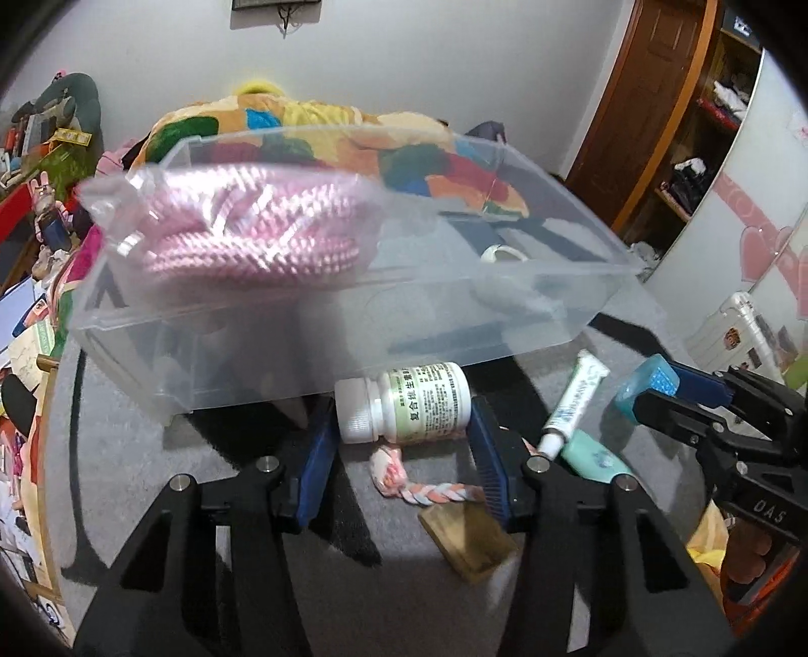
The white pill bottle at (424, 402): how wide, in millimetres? 29 mm wide.
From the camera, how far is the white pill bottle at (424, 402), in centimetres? The white pill bottle at (424, 402) sits about 11.1 cm away.
